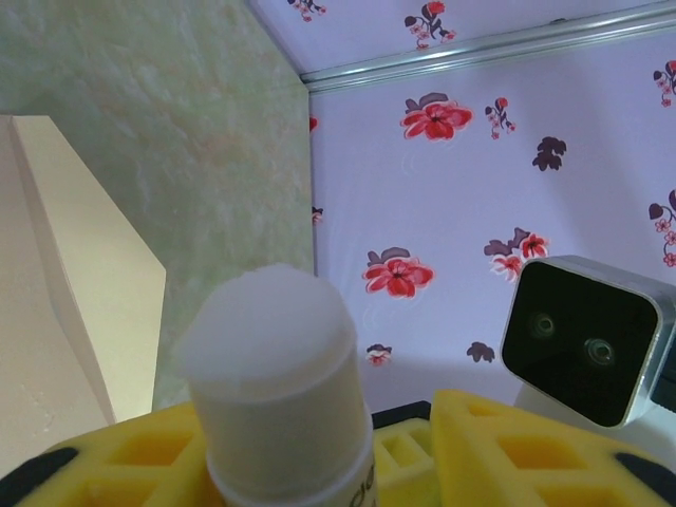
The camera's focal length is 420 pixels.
The distance between the camera and the spot at pixel (417, 137) comes out to 722 mm.
The spot at pixel (367, 76) appears at a camera distance of 741 mm.
The spot at pixel (417, 137) and the spot at pixel (603, 426) are 656 mm apart.
Judging by eye, the spot at pixel (15, 360) is 219 mm from the camera.
The scene depth at the spot at pixel (415, 91) is 729 mm.
